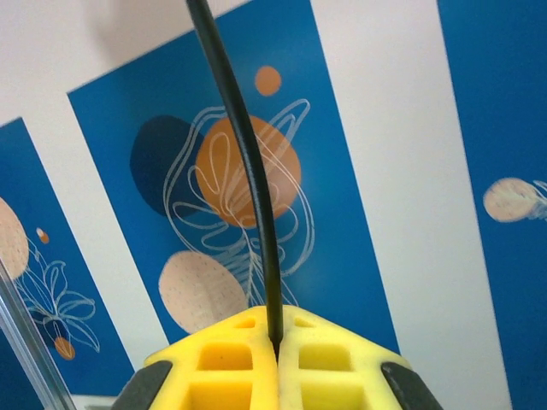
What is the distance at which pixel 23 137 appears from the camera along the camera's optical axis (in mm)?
608

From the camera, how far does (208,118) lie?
0.47m

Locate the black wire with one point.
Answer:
(254, 172)

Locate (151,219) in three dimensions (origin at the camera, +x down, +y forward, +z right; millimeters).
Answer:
(25, 561, -201)

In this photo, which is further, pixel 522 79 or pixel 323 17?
pixel 323 17

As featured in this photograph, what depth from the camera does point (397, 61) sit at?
36.9 centimetres

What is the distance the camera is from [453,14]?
1.115 ft

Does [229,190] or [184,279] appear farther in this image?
[184,279]

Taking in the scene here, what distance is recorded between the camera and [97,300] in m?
0.67

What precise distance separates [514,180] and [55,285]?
824 millimetres

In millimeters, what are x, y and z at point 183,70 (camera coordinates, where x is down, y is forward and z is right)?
(-186, 462, -122)

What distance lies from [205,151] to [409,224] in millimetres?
295

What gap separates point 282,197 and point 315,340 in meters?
0.40

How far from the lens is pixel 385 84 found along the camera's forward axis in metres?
0.38

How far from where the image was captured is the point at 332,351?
7.2cm

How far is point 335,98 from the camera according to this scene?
0.40 metres

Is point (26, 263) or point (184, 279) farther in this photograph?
point (26, 263)

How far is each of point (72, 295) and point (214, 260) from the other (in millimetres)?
372
